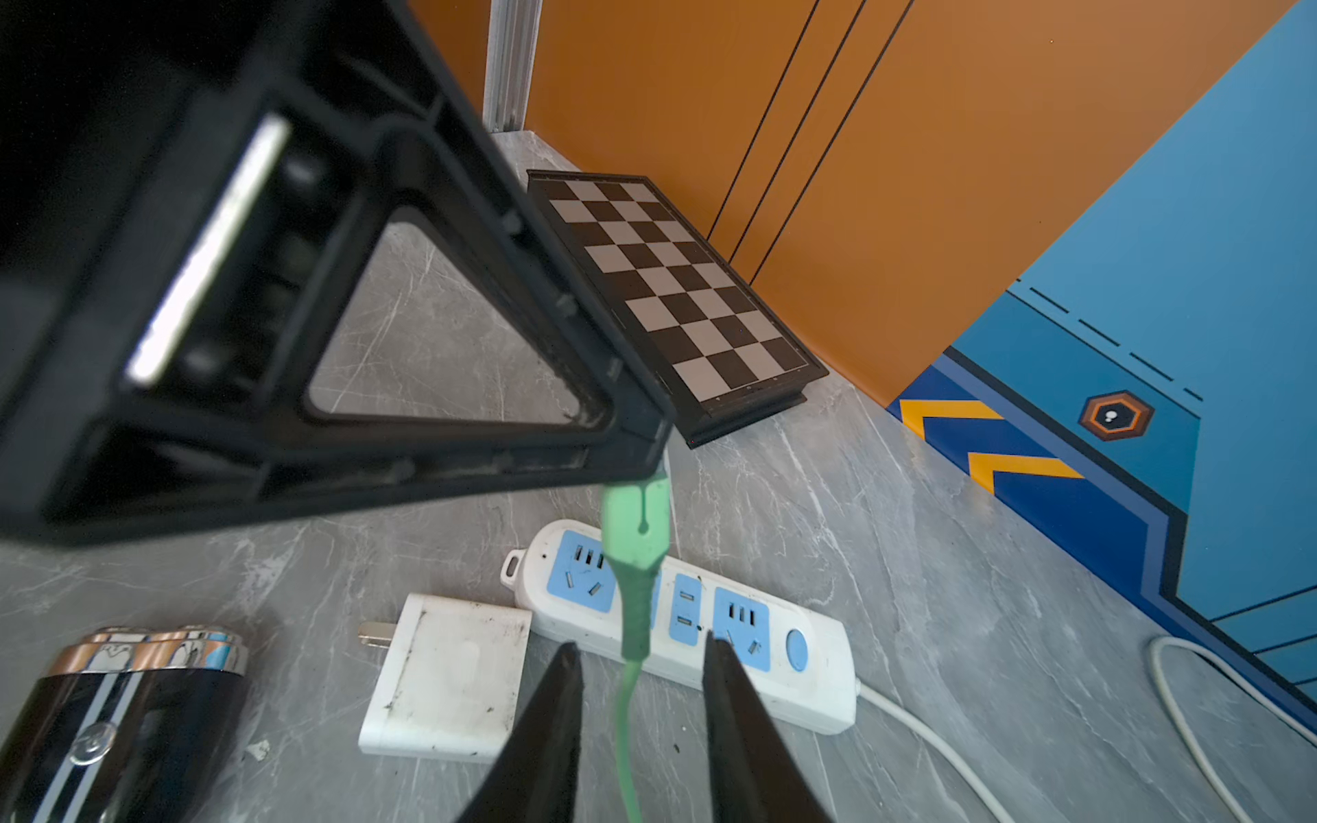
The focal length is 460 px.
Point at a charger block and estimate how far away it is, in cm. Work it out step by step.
Position in the image: (451, 677)
Edges: (381, 670), (517, 693)
Apparent size = √((517 − 381)² + (693 − 670)²) = 138 px
Physical size ≈ 5.5 cm
Depth = focal length × physical size ÷ apparent size = 460 × 5.5 ÷ 138 = 18.3 cm
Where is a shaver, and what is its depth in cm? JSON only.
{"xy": [121, 711], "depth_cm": 15.2}
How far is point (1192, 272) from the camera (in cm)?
34.7
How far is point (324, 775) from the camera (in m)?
0.183
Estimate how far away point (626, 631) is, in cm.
9.7
